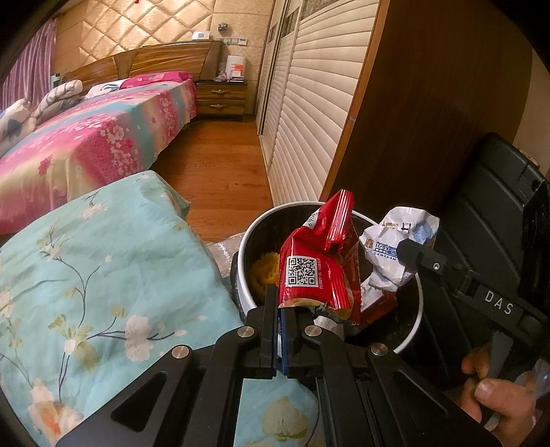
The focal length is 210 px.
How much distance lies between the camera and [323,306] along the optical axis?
3.63 inches

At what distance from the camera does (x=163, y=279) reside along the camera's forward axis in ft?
0.564

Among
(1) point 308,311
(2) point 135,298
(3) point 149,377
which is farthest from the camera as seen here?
(2) point 135,298

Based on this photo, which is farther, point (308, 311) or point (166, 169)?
point (166, 169)

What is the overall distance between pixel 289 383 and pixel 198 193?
1.016 meters

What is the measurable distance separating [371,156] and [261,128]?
1528mm

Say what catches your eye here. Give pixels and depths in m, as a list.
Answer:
- crumpled white wrapper [389,251]: 0.159 m
- small red box [376,303]: 0.195 m
- red snack wrapper [314,271]: 0.100 m
- wooden floor [220,172]: 1.171 m
- turquoise flowered bedcover [102,275]: 0.157 m
- dark wooden wardrobe [430,120]: 0.261 m

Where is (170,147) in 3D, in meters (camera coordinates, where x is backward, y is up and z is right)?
(-1.300, 0.637, -0.758)

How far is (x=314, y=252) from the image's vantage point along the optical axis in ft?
0.350

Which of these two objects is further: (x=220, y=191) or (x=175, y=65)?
(x=175, y=65)

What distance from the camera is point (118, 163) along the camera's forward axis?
0.557 m

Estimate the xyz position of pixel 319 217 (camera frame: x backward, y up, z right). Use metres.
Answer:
(-0.112, 0.011, 0.022)

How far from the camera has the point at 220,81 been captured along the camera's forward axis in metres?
1.565

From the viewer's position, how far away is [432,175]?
337mm

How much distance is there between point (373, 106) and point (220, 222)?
0.761 meters

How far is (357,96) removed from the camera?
0.918 feet

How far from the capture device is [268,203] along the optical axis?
1042 mm

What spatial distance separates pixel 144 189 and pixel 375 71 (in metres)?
0.379
